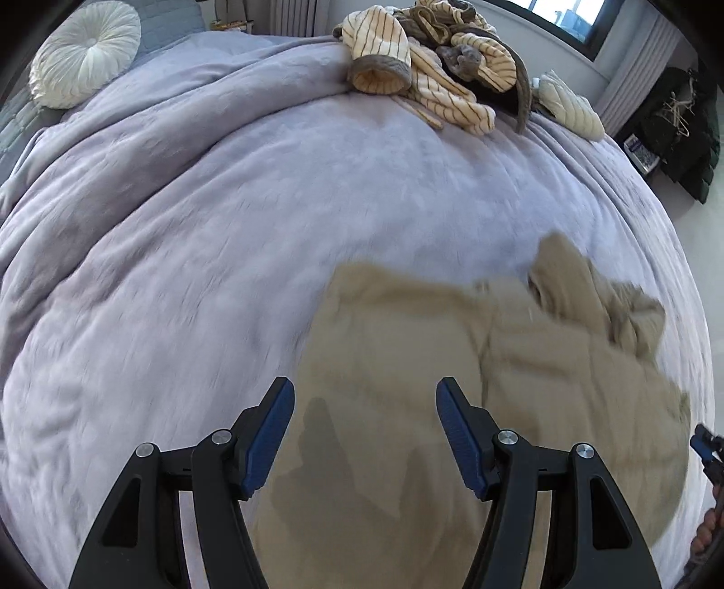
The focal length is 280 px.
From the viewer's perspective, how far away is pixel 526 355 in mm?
172

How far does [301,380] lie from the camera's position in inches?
6.60

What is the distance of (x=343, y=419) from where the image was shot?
15.6 cm

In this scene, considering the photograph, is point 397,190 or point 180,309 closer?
point 180,309

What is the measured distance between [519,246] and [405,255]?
151 millimetres

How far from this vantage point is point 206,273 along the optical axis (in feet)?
0.763

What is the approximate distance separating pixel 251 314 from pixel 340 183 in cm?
17.9

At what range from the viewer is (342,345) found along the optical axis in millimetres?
177

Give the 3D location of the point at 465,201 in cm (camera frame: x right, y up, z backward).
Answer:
(12.4, 13.1, -31.3)

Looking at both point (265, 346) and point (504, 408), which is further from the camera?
point (265, 346)

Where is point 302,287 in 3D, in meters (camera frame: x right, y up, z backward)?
(-0.053, 0.018, -0.239)

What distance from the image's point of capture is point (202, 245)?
0.244 meters

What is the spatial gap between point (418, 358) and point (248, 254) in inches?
7.15

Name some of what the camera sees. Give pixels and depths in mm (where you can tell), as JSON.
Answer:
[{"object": "tan garment", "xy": [453, 363], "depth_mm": 172}, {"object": "round white cushion", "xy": [86, 52]}, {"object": "lilac bed cover", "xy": [226, 227], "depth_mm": 256}]

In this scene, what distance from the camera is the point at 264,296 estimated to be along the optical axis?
0.232 metres

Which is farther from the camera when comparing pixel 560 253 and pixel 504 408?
pixel 560 253

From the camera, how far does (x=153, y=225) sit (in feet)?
0.775

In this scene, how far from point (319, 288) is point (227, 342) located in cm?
9.1
